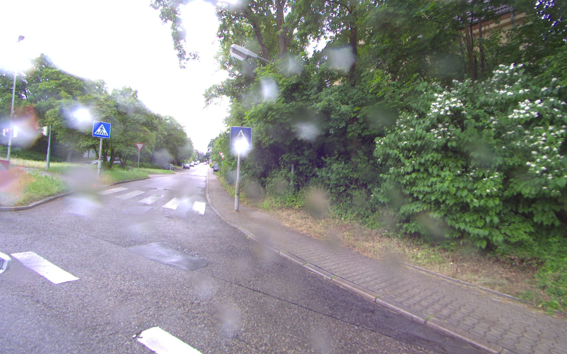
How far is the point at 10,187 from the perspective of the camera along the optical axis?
751 centimetres

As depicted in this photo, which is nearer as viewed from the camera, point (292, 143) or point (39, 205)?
point (39, 205)

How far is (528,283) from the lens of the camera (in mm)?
4740

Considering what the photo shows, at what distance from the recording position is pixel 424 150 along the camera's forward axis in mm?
6350

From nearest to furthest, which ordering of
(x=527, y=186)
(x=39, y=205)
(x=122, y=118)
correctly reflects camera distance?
1. (x=527, y=186)
2. (x=39, y=205)
3. (x=122, y=118)

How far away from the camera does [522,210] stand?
17.3 ft

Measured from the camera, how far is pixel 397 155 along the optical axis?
652 centimetres

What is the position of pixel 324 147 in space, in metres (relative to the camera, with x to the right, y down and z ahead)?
(1.60, -1.42, 11.57)

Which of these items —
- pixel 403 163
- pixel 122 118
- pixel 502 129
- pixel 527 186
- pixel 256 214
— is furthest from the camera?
pixel 122 118

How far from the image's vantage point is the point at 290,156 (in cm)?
1091

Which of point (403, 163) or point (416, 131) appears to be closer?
point (416, 131)

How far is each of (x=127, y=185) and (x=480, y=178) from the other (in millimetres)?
17087

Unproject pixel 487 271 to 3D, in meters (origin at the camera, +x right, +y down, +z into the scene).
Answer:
(3.69, 1.52, 5.31)

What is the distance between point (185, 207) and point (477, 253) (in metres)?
9.55

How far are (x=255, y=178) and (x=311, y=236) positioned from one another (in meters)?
6.95

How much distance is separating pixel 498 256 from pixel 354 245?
280cm

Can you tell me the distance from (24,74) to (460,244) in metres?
53.5

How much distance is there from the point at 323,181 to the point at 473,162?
5520 millimetres

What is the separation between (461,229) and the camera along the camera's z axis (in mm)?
5958

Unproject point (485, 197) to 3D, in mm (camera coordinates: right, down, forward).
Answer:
(3615, 220, 5251)

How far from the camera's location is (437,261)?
5785 millimetres

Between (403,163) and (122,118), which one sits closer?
(403,163)

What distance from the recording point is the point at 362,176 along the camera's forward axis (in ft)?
28.6
